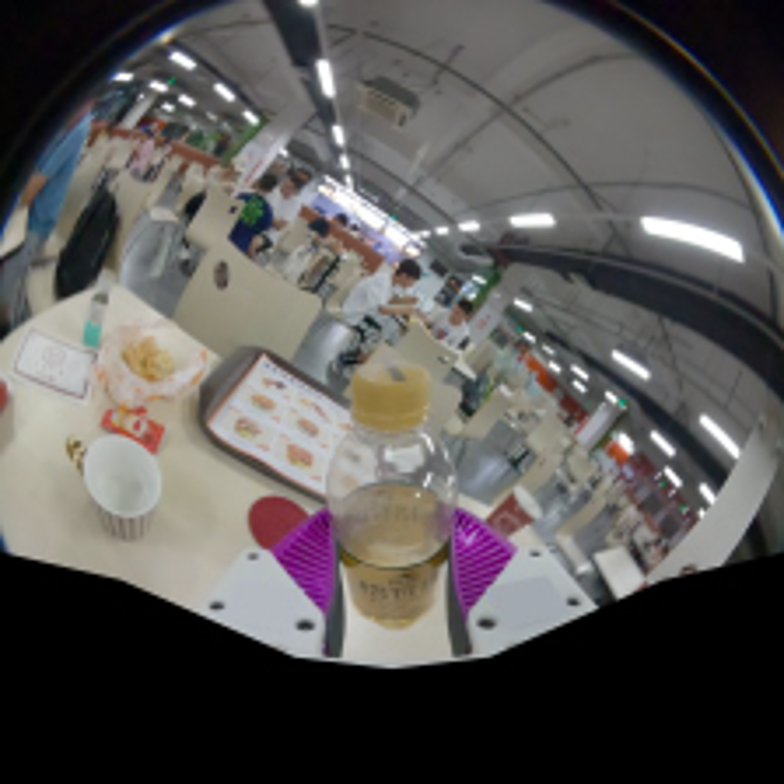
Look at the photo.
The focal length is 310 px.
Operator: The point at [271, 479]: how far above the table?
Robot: 0.0 inches
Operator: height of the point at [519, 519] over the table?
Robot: 3.2 inches
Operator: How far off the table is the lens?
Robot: 11.8 inches
